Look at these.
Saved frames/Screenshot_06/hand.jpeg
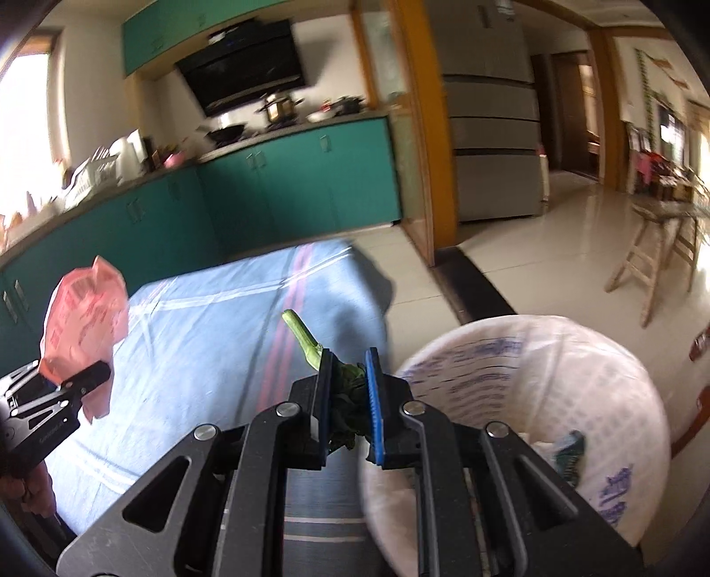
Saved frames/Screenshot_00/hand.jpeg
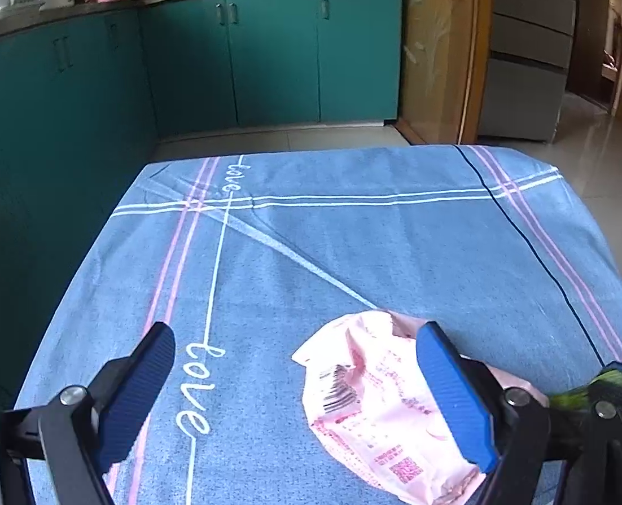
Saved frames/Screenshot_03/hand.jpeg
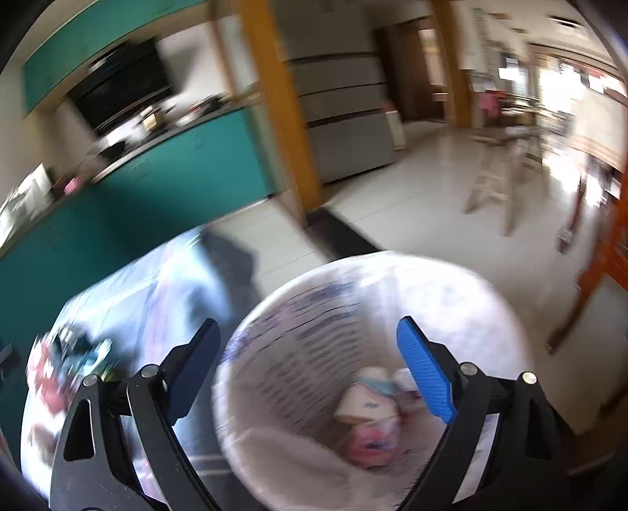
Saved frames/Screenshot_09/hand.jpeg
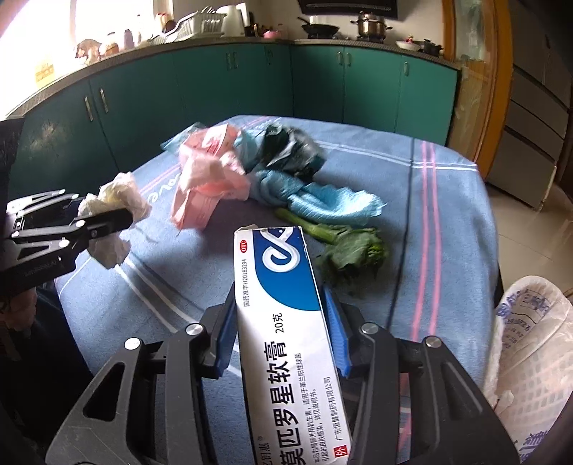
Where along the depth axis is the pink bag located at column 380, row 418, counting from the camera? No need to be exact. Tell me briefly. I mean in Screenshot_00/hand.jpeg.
15 cm or so.
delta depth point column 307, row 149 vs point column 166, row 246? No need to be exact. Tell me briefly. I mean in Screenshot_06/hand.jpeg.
That's about 37 cm.
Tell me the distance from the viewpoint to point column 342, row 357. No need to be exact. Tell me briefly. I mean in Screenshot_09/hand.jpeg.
7 cm.
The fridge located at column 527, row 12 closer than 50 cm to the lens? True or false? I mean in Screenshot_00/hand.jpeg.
false
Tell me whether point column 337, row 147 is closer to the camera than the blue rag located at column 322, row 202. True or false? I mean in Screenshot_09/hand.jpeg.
false
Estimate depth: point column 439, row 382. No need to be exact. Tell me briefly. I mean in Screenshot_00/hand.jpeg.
Approximately 9 cm.
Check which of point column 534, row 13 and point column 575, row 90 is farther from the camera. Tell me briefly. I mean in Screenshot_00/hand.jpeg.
Point column 575, row 90, it's more distant.
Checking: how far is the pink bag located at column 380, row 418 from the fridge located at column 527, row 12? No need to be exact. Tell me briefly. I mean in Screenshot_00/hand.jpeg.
I get 199 cm.
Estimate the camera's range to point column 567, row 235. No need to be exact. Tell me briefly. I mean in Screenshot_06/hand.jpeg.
Somewhere near 137 cm.
